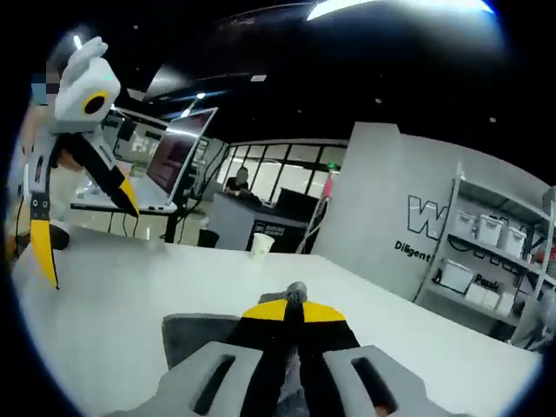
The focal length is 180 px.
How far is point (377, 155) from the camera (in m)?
2.374
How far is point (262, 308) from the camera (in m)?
0.090
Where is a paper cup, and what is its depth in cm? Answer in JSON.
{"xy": [263, 242], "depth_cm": 60.5}
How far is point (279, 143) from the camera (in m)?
4.676
